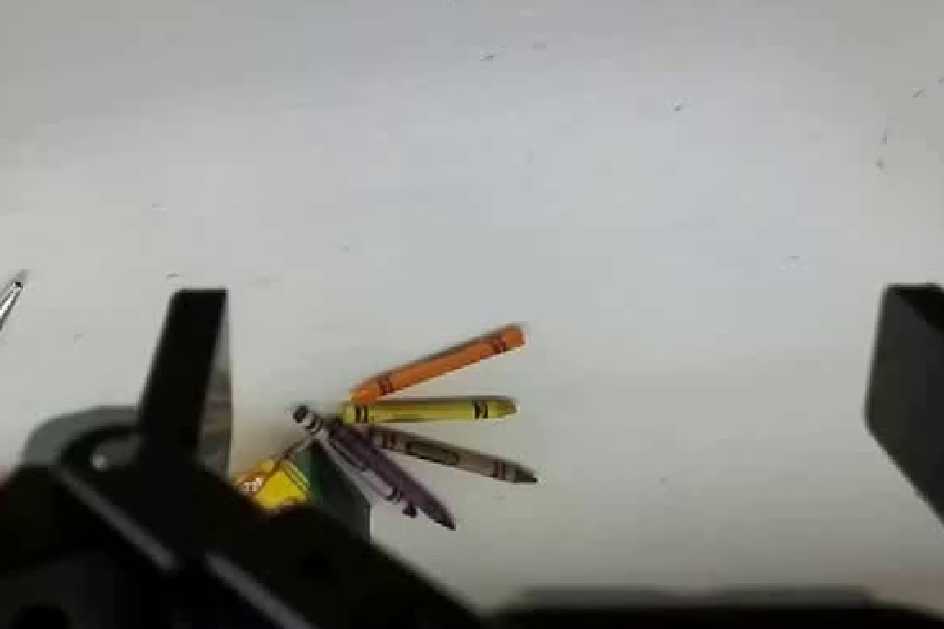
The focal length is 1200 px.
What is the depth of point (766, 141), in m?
0.544
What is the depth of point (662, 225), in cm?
56.3
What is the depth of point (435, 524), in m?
0.634
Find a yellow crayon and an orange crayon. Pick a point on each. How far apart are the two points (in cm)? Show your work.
Yellow crayon: at (422, 407), depth ~ 59.9 cm
Orange crayon: at (508, 338), depth ~ 58.4 cm
Difference across the image ~ 5.5 cm
Depth difference = 59.9 - 58.4 = 1.5 cm
Total distance = sqrt(difference across the image**2 + depth difference**2) = sqrt(5.5**2 + 1.5**2) = 5.7 cm
